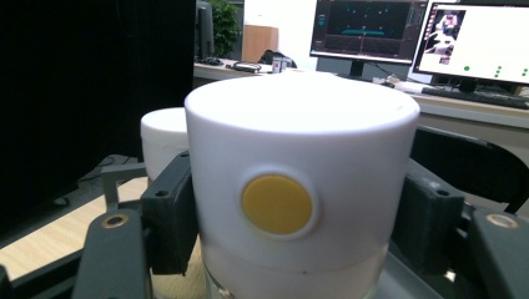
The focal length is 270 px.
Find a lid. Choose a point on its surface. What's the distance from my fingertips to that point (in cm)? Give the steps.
Where the fingertips would meet: at (285, 165), depth ≈ 11.2 cm
Lid: at (302, 162), depth ≈ 5.6 cm
Forward = object depth - fingertip depth = 5.6 - 11.2 = -5.6 cm
Right of the fingertips ≈ -0.1 cm
Down from the fingertips ≈ -0.4 cm
Straight-line distance = √(forward² + right² + down²) = √((-5.6)² + (-0.1)² + (-0.4)²) = 5.6 cm
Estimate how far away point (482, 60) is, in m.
1.359
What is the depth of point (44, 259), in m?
0.357
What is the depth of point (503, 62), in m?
1.324
